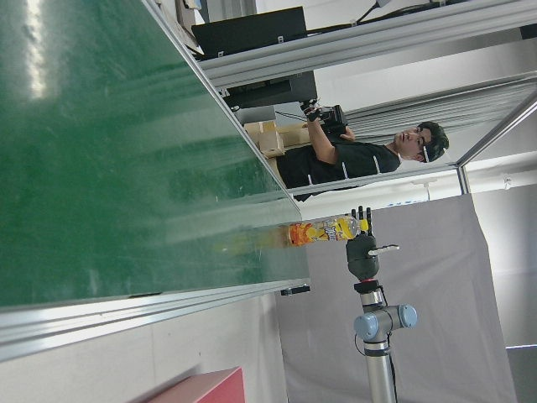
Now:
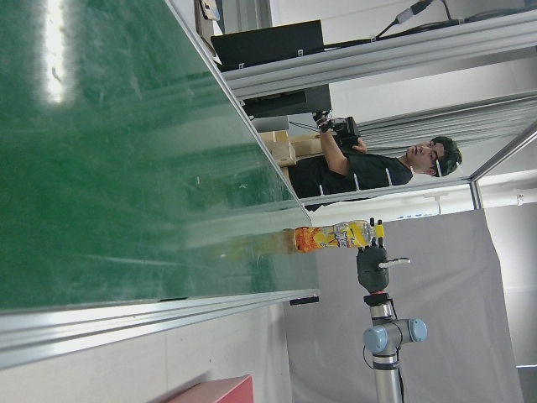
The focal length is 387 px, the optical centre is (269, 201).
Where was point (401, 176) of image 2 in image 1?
[389, 163]
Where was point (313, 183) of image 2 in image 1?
[301, 173]
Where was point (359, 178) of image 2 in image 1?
[347, 167]
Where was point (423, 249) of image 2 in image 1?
[412, 236]
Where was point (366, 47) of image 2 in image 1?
[346, 32]
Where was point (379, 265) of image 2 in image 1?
[369, 253]
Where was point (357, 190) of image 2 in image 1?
[346, 178]
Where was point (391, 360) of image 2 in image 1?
[382, 346]
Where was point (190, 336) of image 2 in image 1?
[178, 330]
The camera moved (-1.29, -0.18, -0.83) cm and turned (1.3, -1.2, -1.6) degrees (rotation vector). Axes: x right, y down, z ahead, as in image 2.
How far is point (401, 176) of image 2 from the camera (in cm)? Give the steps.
Match in image 1: (389, 163)
Lens distortion: small
Without the rotation = (389, 163) rotated by (-1.3, 1.2, 1.6) degrees = (399, 175)
Disparity in x = 399 − 401 = -2 px, too small to triangulate
Estimated depth ≈ 197.0 cm
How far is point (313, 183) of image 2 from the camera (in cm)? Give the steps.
Match in image 1: (301, 173)
Lens distortion: small
Without the rotation = (301, 173) rotated by (-1.3, 1.2, 1.6) degrees = (310, 183)
Disparity in x = 310 − 313 = -3 px, too small to triangulate
Estimated depth ≈ 202.1 cm
